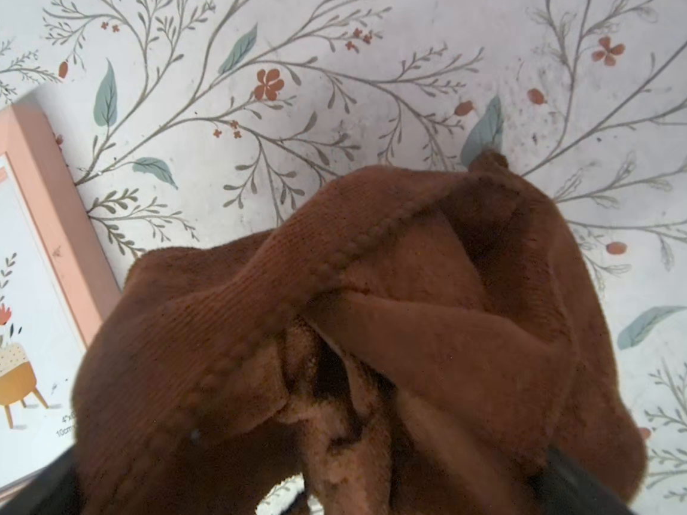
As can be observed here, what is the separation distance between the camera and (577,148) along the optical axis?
7.24 inches

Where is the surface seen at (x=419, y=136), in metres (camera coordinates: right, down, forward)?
(0.035, -0.054, 0.190)

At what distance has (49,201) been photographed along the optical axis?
0.20 meters

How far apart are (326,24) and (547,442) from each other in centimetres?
17.9

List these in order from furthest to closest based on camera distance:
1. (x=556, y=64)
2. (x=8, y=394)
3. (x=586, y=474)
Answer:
(x=8, y=394) > (x=556, y=64) > (x=586, y=474)

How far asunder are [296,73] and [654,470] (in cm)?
23.5

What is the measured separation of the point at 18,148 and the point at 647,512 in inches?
13.50

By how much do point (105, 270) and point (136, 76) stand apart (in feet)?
0.33

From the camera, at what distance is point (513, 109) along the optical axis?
184 millimetres

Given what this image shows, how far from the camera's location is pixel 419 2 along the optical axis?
0.18m

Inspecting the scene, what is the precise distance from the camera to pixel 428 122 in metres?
0.19

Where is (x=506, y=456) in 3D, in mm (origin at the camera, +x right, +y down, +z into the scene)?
(32, 37, 87)

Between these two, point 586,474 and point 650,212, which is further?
point 650,212

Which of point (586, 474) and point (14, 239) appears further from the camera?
point (14, 239)

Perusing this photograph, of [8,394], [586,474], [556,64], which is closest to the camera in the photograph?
[586,474]

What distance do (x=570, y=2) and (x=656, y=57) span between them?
4.2 centimetres

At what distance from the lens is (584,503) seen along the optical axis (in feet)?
0.26

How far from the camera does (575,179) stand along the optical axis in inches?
7.30

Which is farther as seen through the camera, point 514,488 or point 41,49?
point 41,49

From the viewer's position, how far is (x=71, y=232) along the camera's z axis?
20.5 centimetres

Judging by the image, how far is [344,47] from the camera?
0.19m

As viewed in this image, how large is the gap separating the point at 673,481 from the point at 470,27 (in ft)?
0.69

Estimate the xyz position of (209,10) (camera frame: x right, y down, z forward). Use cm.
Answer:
(-6.9, -11.8, 19.2)
